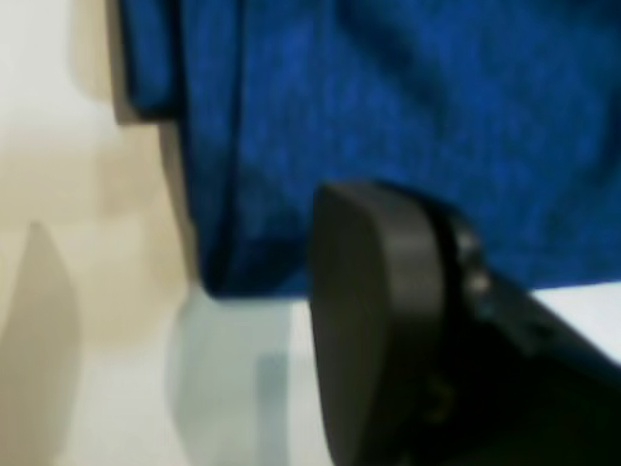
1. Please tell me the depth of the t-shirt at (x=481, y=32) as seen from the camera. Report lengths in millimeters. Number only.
158
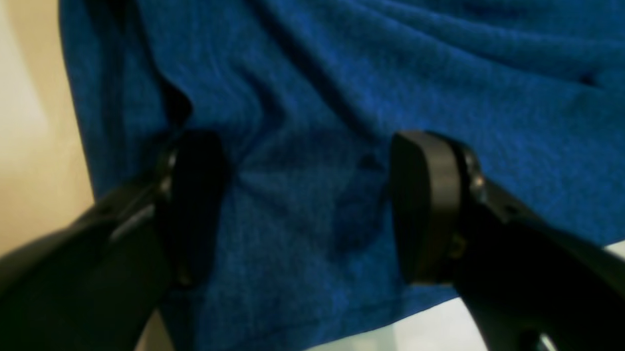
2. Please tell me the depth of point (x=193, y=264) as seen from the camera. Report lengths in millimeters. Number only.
91
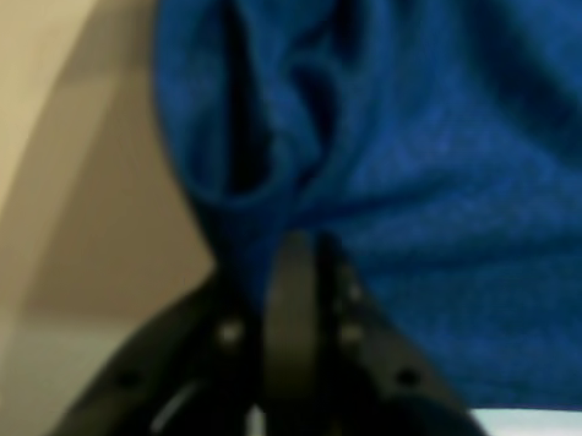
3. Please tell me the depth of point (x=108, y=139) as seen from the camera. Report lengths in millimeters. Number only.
155
